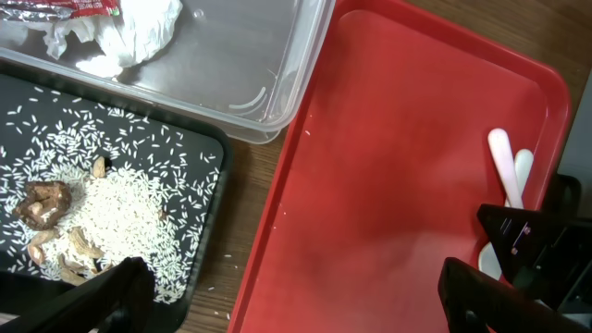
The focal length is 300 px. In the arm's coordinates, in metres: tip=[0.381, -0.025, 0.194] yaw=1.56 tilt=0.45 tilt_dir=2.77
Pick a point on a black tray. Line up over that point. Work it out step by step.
Black tray: at (25, 290)
Going straight down, the gripper lands at: (261, 192)
Error right in the picture ≈ -0.202 m
Error up in the picture ≈ -0.083 m
Picture right, in the arm's axes = (cos(yaw), sin(yaw)) = (cos(1.56), sin(1.56)) = (0.011, 1.000)
Picture up, in the arm's axes = (-sin(yaw), cos(yaw)) = (-1.000, 0.011)
Move = error right × picture right + error up × picture up = -0.202 × (0.011, 1.000) + (-0.083) × (-1.000, 0.011) = (0.081, -0.203) m
New position = tip + move = (0.381, -0.025) + (0.081, -0.203) = (0.462, -0.228) m
Distance to move = √(0.081² + (-0.203)²) = 0.219 m
Lined up before moving (within 0.02 m)? 0.219 ≥ 0.02, so no
